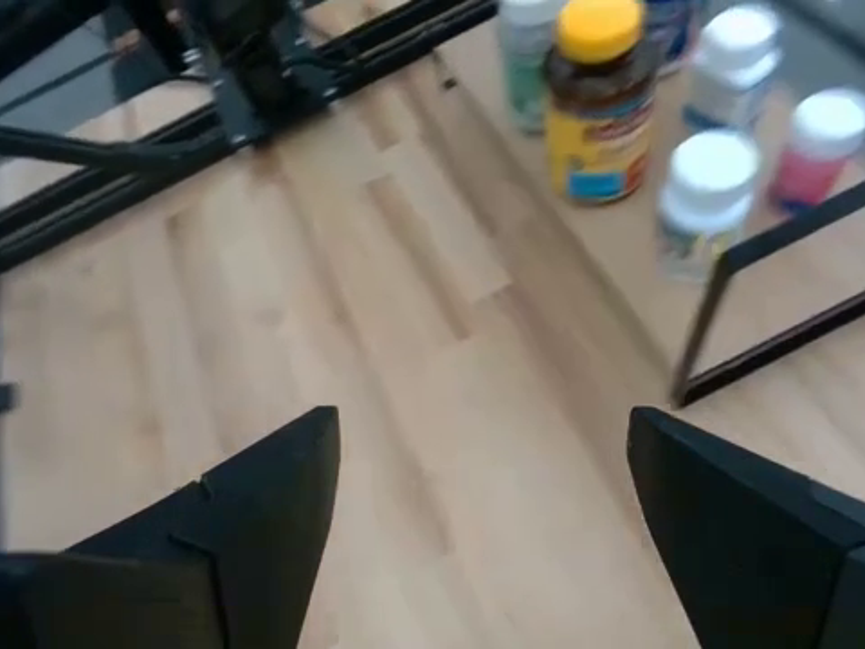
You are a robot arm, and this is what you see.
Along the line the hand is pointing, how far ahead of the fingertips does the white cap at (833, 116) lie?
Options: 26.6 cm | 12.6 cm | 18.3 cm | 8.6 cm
26.6 cm
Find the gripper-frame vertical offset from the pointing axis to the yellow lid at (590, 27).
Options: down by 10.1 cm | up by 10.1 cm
up by 10.1 cm
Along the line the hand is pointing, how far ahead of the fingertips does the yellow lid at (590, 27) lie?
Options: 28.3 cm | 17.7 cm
28.3 cm
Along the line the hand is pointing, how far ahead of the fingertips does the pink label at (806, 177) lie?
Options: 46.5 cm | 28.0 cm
28.0 cm
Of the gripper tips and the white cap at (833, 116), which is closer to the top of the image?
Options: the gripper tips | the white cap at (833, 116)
the white cap at (833, 116)
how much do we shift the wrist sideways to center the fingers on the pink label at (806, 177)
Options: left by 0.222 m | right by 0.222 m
right by 0.222 m
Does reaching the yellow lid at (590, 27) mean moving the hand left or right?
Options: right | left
right
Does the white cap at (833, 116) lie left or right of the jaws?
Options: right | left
right
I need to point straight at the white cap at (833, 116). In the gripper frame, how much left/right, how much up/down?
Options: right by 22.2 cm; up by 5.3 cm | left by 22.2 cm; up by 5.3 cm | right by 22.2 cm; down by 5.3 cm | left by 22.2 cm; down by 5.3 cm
right by 22.2 cm; up by 5.3 cm
